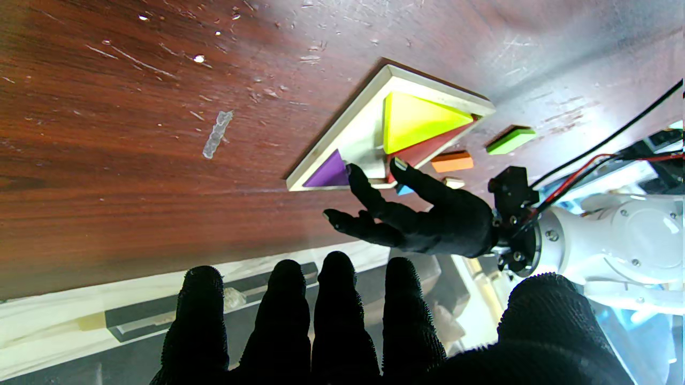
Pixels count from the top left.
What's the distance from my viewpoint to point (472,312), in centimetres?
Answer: 98.1cm.
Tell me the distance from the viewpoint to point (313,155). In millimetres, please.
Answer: 267mm.
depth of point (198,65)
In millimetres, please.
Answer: 153mm.
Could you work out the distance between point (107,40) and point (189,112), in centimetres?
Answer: 5.7cm.
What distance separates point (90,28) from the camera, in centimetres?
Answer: 12.0cm.
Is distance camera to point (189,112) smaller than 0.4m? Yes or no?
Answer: Yes.
